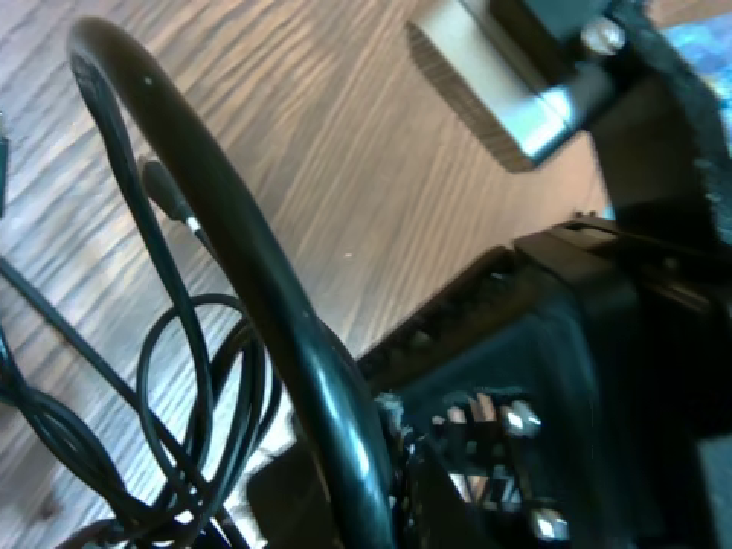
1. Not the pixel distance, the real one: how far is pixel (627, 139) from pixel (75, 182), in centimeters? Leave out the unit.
18.8
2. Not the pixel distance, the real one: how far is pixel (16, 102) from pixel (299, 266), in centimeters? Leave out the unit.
13.5
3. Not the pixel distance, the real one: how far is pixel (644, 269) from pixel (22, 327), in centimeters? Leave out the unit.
19.9
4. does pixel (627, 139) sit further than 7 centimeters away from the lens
Yes.
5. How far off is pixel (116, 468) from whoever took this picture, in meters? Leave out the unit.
0.198
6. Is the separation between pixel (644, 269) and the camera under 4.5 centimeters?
No.
